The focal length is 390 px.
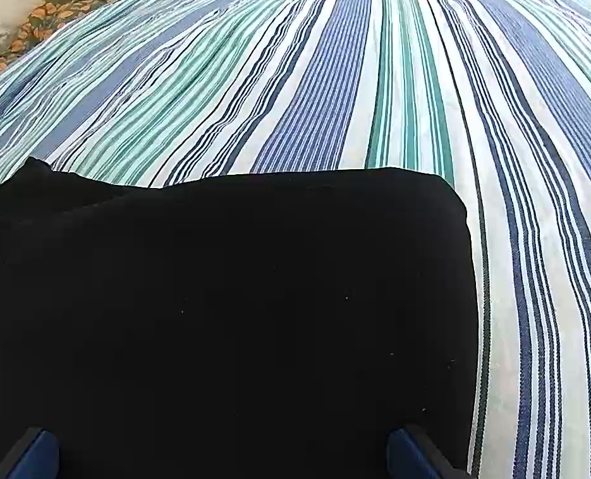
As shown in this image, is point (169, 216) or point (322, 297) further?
point (169, 216)

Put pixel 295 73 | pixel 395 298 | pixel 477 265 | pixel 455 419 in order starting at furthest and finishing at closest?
pixel 295 73
pixel 477 265
pixel 395 298
pixel 455 419

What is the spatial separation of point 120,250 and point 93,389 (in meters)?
0.06

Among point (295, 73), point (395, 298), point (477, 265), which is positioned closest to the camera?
point (395, 298)

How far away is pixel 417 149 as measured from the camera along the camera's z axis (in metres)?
0.22

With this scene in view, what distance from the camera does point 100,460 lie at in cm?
9.9

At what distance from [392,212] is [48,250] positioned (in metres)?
0.16

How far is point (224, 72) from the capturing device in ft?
1.28

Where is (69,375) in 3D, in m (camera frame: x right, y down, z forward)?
(-0.083, 0.048, 0.120)

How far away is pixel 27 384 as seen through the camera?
118mm

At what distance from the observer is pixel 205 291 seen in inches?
5.43

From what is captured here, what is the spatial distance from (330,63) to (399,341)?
29.7 centimetres

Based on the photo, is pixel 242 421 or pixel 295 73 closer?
pixel 242 421

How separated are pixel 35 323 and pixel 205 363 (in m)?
0.08

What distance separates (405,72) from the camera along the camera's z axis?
0.30m

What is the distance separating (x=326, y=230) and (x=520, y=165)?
0.457 ft

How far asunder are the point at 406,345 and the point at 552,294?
0.08 m

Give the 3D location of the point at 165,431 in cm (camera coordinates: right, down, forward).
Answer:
(-3.9, 6.0, 10.6)

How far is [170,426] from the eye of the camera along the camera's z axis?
0.11 m

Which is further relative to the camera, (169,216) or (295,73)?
(295,73)

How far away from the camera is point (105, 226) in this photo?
166mm

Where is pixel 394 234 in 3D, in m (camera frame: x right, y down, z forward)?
(0.036, -0.003, 0.138)

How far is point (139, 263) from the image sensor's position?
0.15 metres
